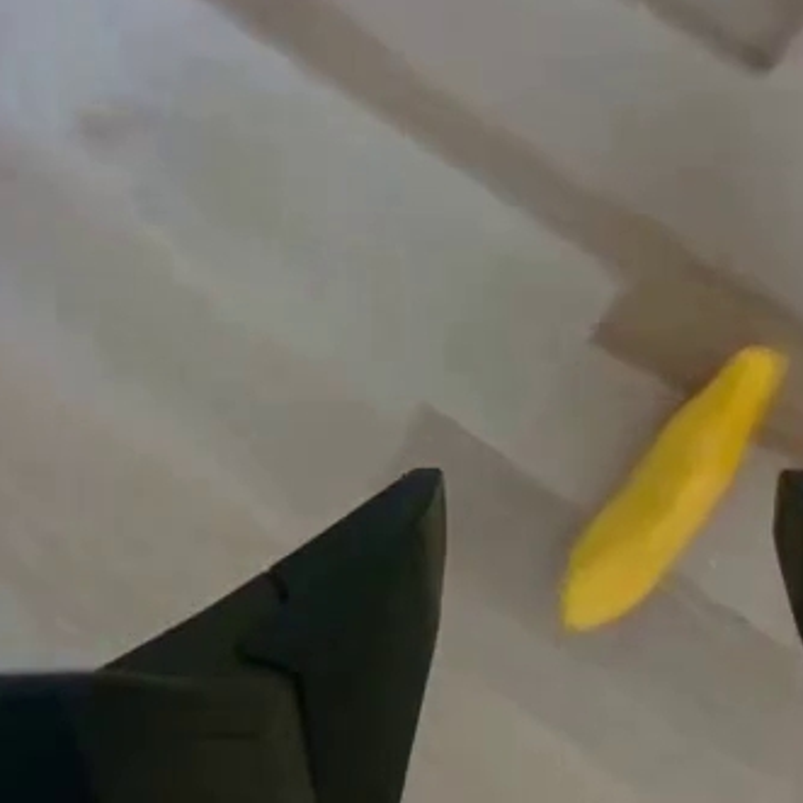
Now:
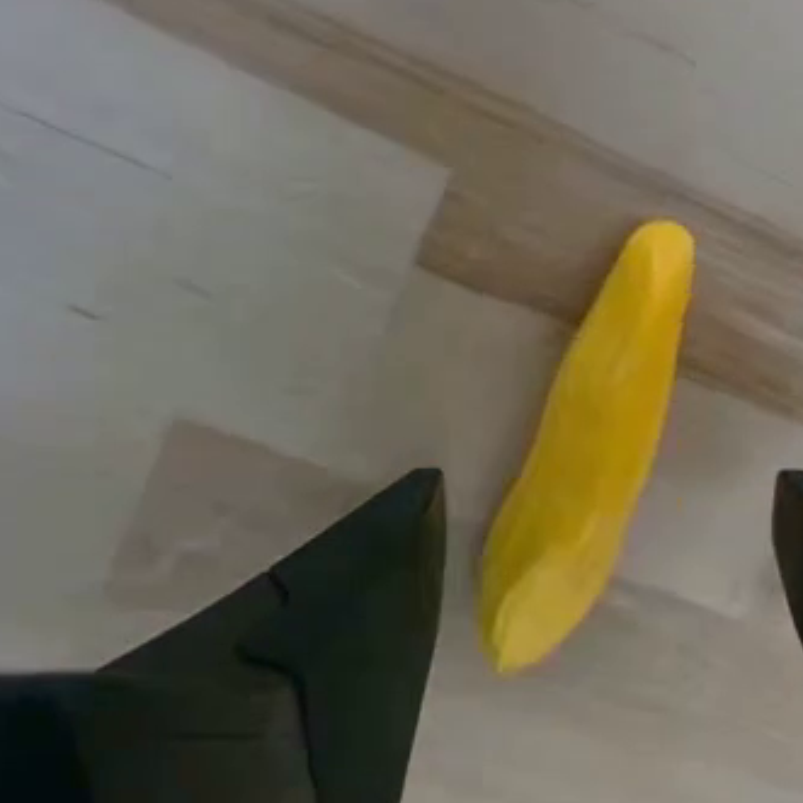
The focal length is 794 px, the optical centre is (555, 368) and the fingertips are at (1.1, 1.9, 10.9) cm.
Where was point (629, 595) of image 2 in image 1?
[704, 609]
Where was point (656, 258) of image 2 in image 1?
[750, 369]
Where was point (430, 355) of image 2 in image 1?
[589, 401]
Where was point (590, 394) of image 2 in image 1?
[690, 446]
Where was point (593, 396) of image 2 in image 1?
[691, 447]
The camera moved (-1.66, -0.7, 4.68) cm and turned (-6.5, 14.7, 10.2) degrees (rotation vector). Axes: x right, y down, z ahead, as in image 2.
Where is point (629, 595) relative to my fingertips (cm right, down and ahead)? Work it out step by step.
Same point in image 1: (704, 609)
Lens distortion: small
Without the rotation = (704, 609) rotated by (6.5, -14.7, -10.2) degrees = (529, 499)
Parallax in x = 529 − 629 = -100 px
Pixels from centre = 529 − 555 = -26 px
Depth = (focal length × move right − pixels from centre × move ahead) ÷ parallax = (794 × (-1.66) − (-26) × 4.68) ÷ (-100) = (-1318.04 − (-121.68)) ÷ (-100) = -1196.36 ÷ (-100) = 12.0 cm
Right of the camera = (x − centre x) × depth ÷ focal length = (629 − 555) × 12.0 ÷ 794 = 1.1 cm
Down from the camera = (y − centre y) × depth ÷ focal length = (595 − 368) × 12.0 ÷ 794 = 3.4 cm
Offset = (right, down, depth) − fingertips = (1.1, 3.4, 12.0) − (1.1, 1.9, 10.9) = (0.0, 1.5, 1.1) cm
Between the fingers? no
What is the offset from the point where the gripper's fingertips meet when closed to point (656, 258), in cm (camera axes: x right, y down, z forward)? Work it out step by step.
Same point in image 1: (750, 369)
Lens distortion: small
Without the rotation = (750, 369) rotated by (6.5, -14.7, -10.2) degrees = (533, 264)
Parallax in x = 533 − 656 = -123 px
Pixels from centre = 533 − 555 = -22 px
Depth = (focal length × move right − pixels from centre × move ahead) ÷ parallax = (794 × (-1.66) − (-22) × 4.68) ÷ (-123) = (-1318.04 − (-102.96)) ÷ (-123) = -1215.08 ÷ (-123) = 9.9 cm
Right of the camera = (x − centre x) × depth ÷ focal length = (656 − 555) × 9.9 ÷ 794 = 1.3 cm
Down from the camera = (y − centre y) × depth ÷ focal length = (258 − 368) × 9.9 ÷ 794 = -1.4 cm
Offset = (right, down, depth) − fingertips = (1.3, -1.4, 9.9) − (1.1, 1.9, 10.9) = (0.2, -3.3, -1.0) cm
Between the fingers? no
